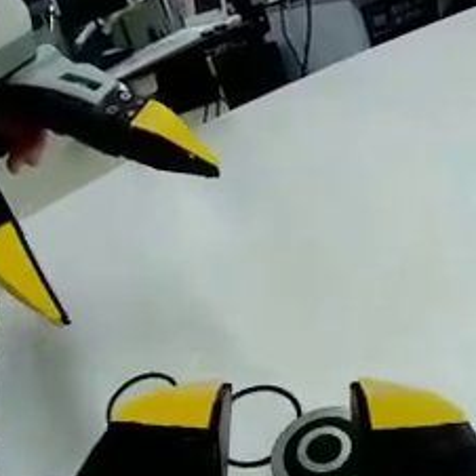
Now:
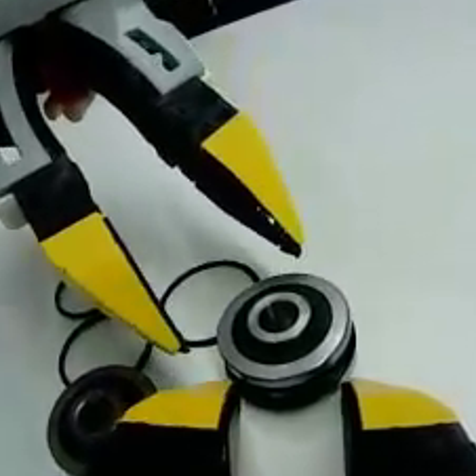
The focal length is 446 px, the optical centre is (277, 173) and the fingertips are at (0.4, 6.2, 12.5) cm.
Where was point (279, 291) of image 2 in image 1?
[323, 425]
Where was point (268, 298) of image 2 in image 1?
[314, 431]
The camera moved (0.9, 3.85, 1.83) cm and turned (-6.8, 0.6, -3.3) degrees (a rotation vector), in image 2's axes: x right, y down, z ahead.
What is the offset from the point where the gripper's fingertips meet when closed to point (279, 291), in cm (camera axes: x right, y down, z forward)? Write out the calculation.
In image 1: (323, 425)
Lens distortion: too large to triangulate
Estimated depth: about 13.7 cm
Right of the camera = (x - centre x) * depth / focal length = (279 - 277) * 13.7 / 446 = 0.1 cm
Down from the camera = (y - centre y) * depth / focal length = (291 - 173) * 13.7 / 446 = 3.6 cm
Offset = (right, down, depth) - fingertips = (0.1, 3.6, 13.7) - (0.4, 6.2, 12.5) = (-0.3, -2.6, 1.2) cm
Would closing now pinch that exact spot? no
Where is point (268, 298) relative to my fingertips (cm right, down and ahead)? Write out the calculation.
In image 1: (314, 431)
Lens distortion: too large to triangulate
Estimated depth: about 13.5 cm
Right of the camera = (x - centre x) * depth / focal length = (268 - 277) * 13.5 / 446 = -0.3 cm
Down from the camera = (y - centre y) * depth / focal length = (298 - 173) * 13.5 / 446 = 3.8 cm
Offset = (right, down, depth) - fingertips = (-0.3, 3.8, 13.5) - (0.4, 6.2, 12.5) = (-0.7, -2.4, 1.0) cm
Would closing now pinch that exact spot? no
